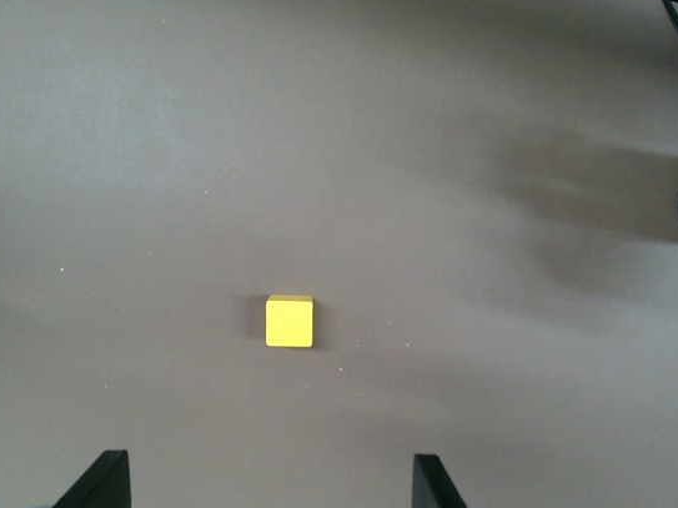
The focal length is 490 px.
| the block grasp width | 2 in. |
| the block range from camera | 20 in. |
